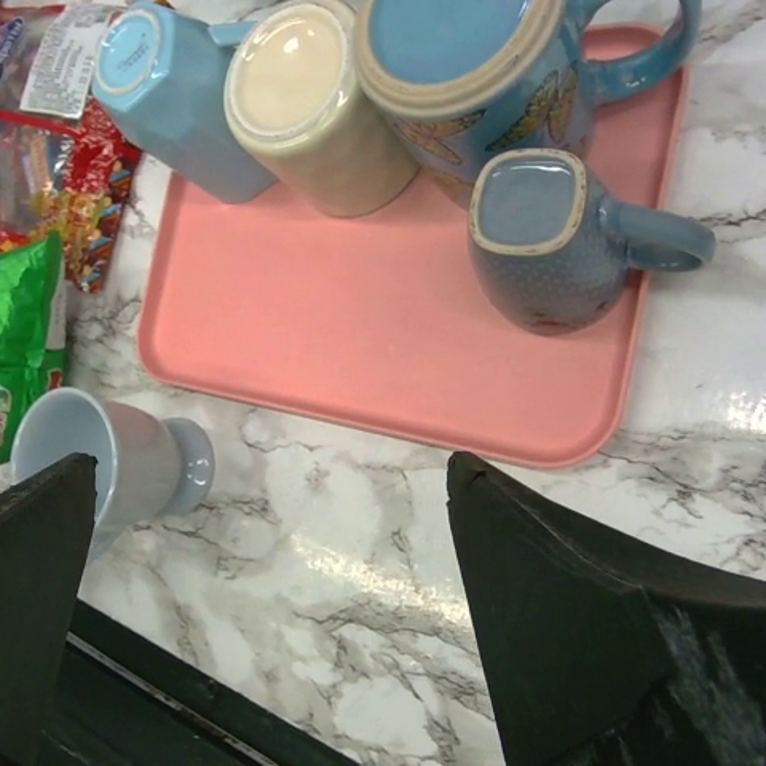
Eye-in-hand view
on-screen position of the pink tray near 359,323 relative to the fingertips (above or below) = above
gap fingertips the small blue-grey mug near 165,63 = 10.0 inches
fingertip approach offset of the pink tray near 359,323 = 7.2 inches
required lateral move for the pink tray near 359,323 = right
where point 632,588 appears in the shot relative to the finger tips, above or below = below
